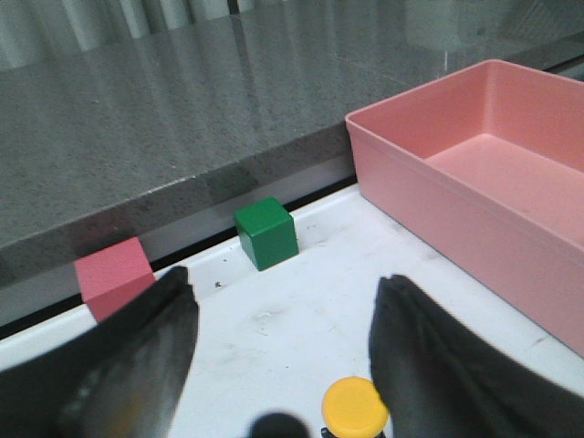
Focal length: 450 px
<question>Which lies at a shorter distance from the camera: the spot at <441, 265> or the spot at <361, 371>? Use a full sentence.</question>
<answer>For the spot at <441, 265> versus the spot at <361, 371>, closer to the camera is the spot at <361, 371>.</answer>
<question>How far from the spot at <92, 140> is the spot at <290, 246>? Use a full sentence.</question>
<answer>The real-world distance between the spot at <290, 246> and the spot at <92, 140> is approximately 28.3 centimeters.</answer>
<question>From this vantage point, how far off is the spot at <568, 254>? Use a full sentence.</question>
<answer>Relative to the camera, the spot at <568, 254> sits at a depth of 30.3 centimeters.</answer>
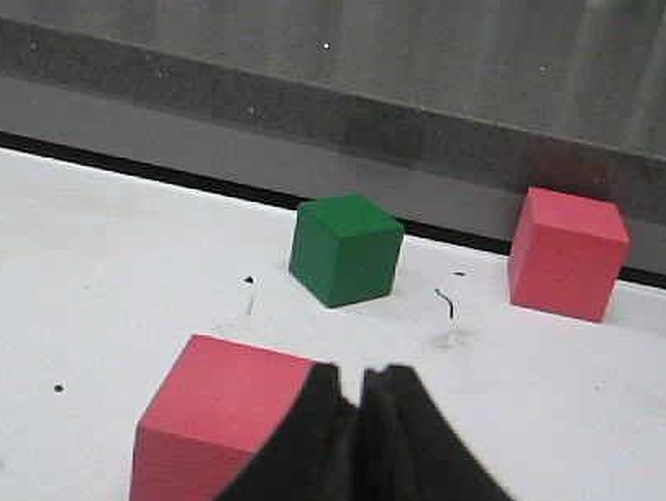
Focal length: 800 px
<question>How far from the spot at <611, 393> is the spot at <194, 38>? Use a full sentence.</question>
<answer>The real-world distance between the spot at <194, 38> and the spot at <611, 393> is approximately 38.2 centimeters.</answer>
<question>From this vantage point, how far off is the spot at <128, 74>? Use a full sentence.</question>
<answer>Relative to the camera, the spot at <128, 74> sits at a depth of 57.0 centimeters.</answer>
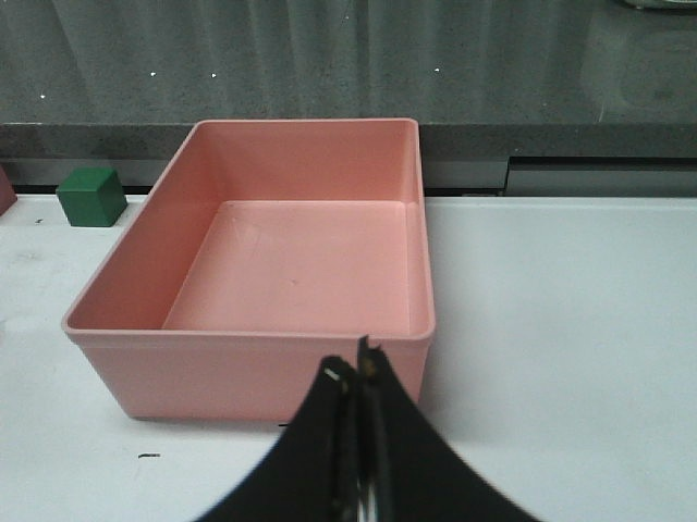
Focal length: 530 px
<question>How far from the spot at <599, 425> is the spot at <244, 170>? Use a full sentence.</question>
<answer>The real-world distance between the spot at <244, 170> and the spot at <599, 425> is approximately 42.7 centimeters.</answer>
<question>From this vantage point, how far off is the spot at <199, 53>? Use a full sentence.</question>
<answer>Relative to the camera, the spot at <199, 53> sits at a depth of 78.1 centimeters.</answer>
